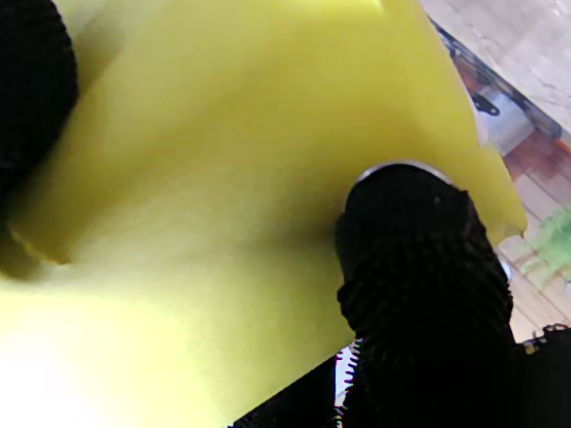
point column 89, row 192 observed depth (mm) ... 92
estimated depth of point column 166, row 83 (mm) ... 87
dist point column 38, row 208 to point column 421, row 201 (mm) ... 58
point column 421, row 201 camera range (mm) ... 75
